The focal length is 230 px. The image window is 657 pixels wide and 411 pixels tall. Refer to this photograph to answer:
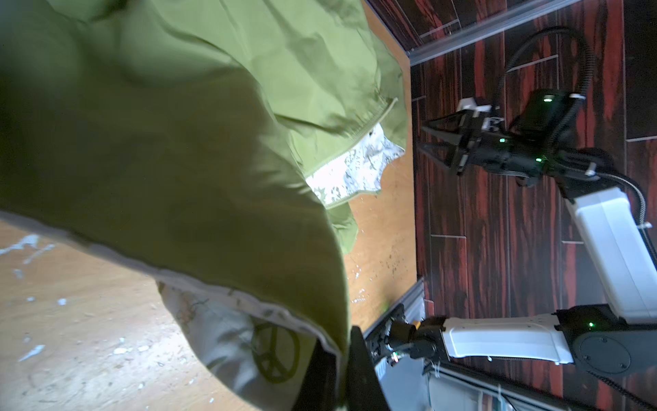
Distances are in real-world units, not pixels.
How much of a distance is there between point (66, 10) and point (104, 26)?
0.057 feet

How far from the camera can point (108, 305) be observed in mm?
187

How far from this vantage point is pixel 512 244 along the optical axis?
676 mm

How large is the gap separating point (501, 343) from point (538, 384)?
1.465 ft

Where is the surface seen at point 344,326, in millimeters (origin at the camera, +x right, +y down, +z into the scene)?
(2, 43, 90)

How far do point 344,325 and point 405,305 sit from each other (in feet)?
2.196

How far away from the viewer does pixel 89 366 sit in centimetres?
17.8

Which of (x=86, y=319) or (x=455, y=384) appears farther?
(x=455, y=384)

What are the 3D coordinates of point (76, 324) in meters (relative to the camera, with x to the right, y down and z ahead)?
(-0.198, 0.080, 0.173)

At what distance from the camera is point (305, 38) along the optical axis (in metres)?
0.284

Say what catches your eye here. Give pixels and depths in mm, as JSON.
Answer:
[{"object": "zipper", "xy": [375, 122], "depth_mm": 398}]

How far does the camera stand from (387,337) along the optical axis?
1.820ft

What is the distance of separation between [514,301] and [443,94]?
2.088 feet

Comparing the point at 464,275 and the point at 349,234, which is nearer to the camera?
the point at 349,234

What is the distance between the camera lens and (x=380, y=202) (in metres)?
0.582

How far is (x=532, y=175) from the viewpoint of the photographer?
1.225ft

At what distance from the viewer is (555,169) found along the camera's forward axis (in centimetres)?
34.4

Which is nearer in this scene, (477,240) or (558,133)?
(558,133)
